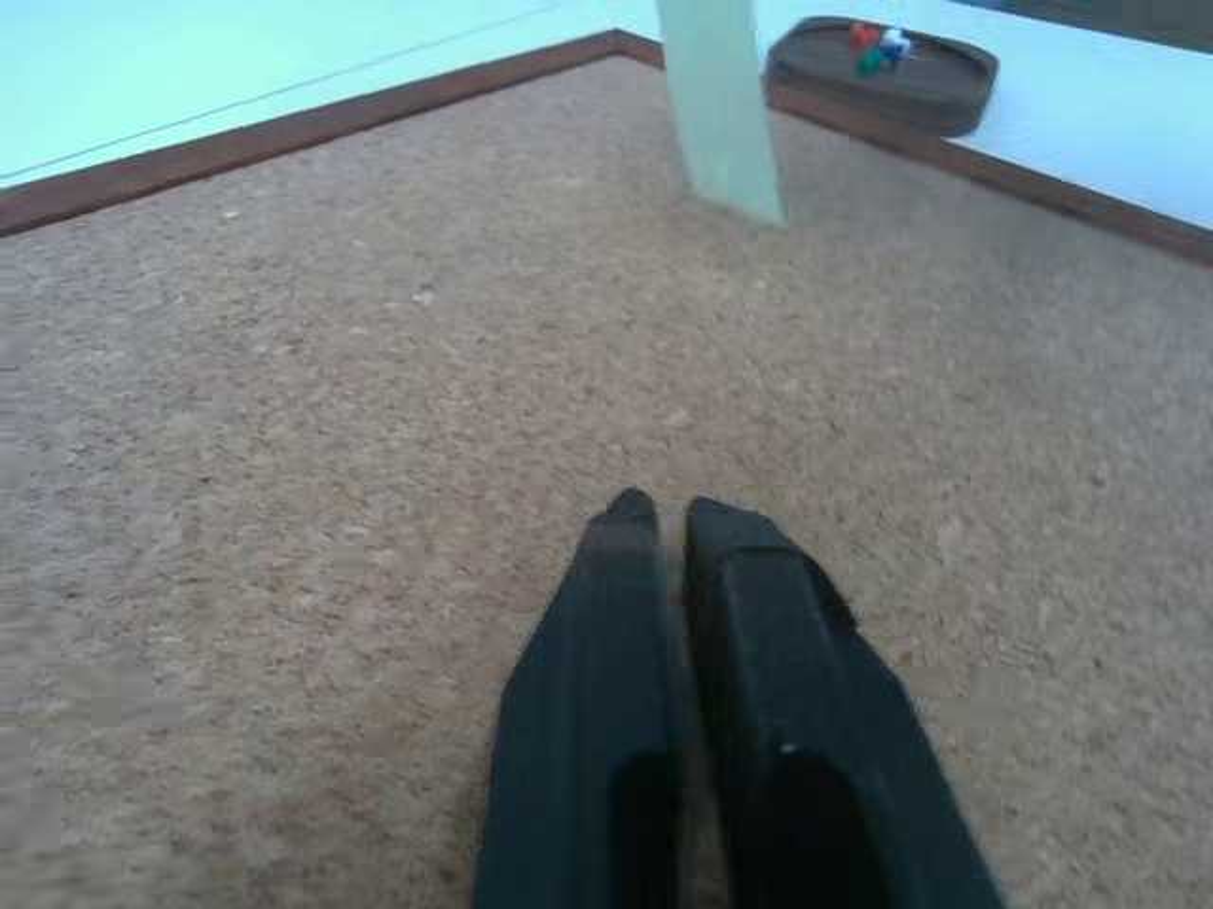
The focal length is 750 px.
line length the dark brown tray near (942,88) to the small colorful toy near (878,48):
1.7 in.
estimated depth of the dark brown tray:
11.3 in.
